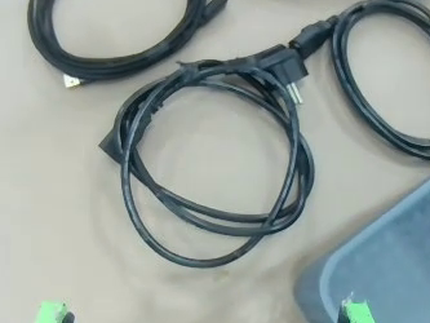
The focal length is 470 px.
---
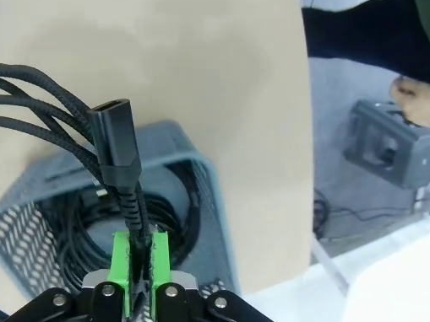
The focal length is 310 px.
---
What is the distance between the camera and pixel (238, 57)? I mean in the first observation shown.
385 millimetres.
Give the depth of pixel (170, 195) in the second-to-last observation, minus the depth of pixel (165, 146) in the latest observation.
85 millimetres.
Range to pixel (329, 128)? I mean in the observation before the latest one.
395 millimetres.
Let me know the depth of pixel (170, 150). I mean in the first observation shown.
382 millimetres.
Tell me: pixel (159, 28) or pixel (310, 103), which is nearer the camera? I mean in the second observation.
Pixel (159, 28).
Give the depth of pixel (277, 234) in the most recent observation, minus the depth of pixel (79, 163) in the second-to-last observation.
86 millimetres.
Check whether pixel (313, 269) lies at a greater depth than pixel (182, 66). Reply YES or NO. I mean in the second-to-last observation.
NO.
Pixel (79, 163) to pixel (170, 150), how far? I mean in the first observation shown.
76 millimetres.
